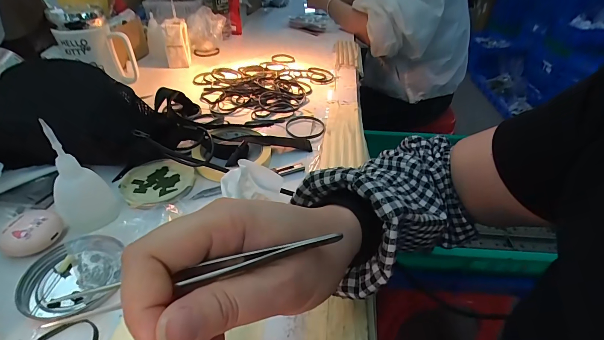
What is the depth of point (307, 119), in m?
0.48
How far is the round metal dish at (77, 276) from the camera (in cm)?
26.9
